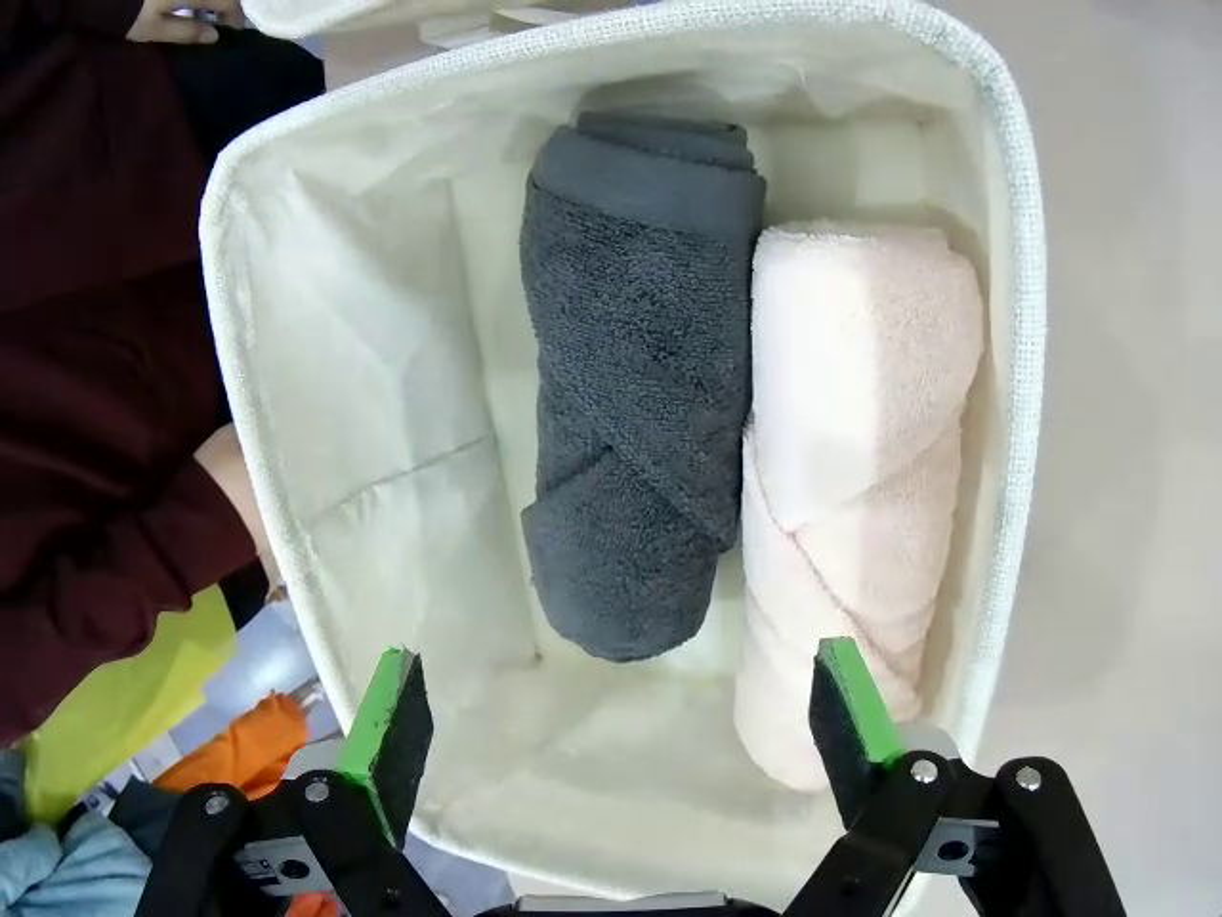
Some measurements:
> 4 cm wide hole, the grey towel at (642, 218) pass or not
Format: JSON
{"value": false}
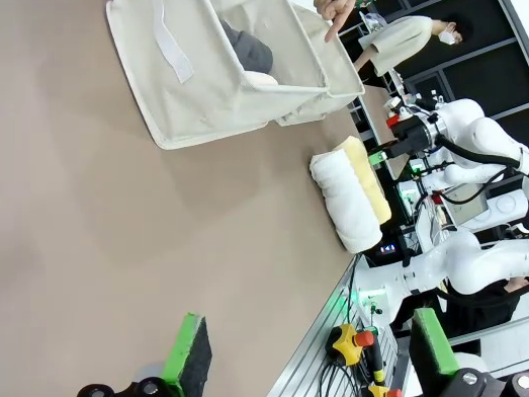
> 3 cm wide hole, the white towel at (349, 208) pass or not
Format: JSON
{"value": false}
